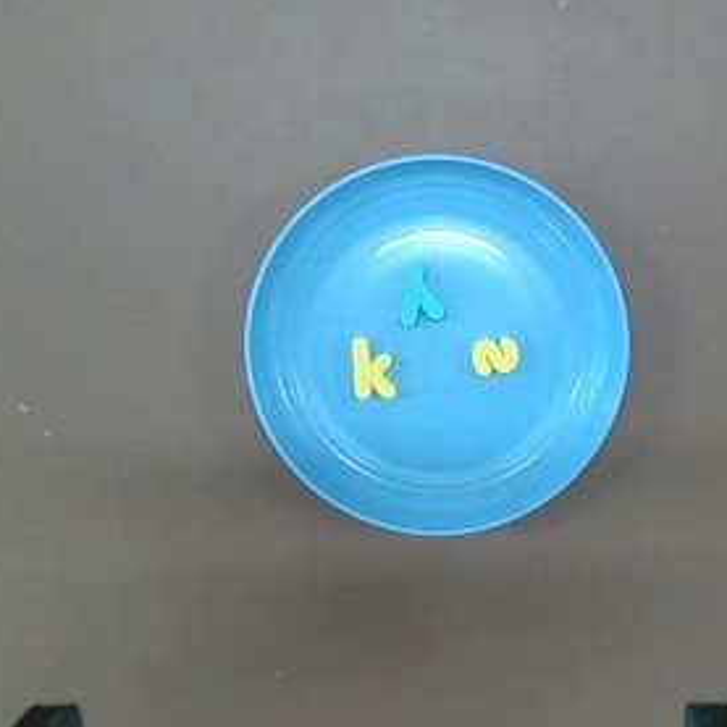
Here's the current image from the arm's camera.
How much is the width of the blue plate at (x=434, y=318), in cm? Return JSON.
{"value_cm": 19.8}
